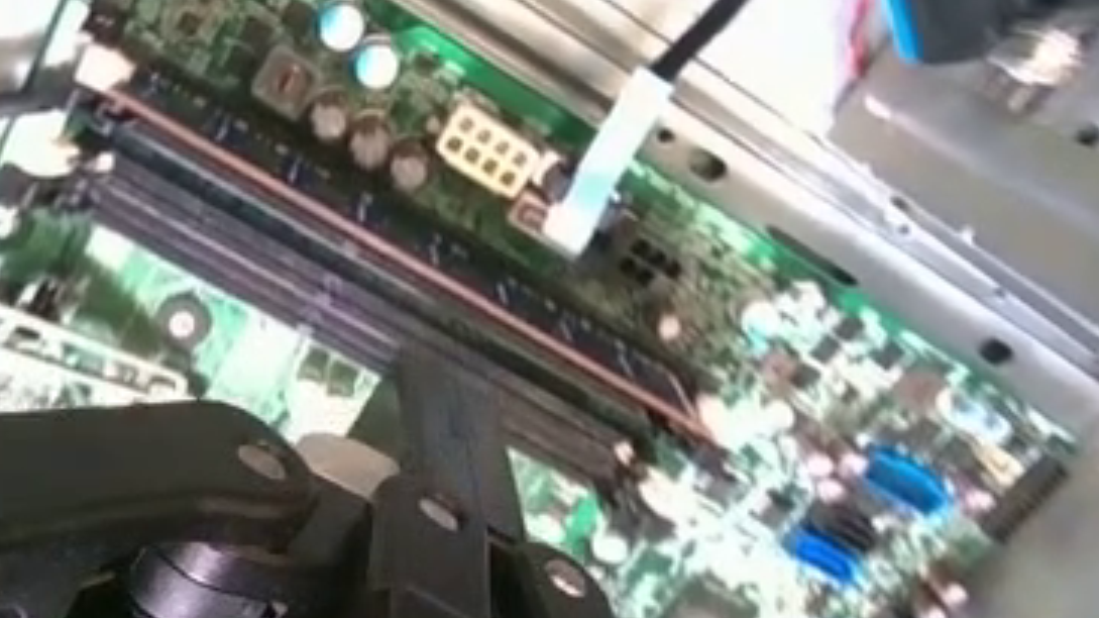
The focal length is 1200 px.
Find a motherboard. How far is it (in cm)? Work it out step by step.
Position in the image: (803, 492)
Edge pixels: (62, 152), (977, 577)
Span in pixels = √((977 - 62)² + (577 - 152)²) = 1009 px
Real span ≈ 23.5 cm
Distance from the camera = focal length × real span / span in pixels = 1200 × 23.5 / 1009 = 27.9 cm
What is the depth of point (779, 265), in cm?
25.8
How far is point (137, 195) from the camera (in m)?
0.24
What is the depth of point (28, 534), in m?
0.09
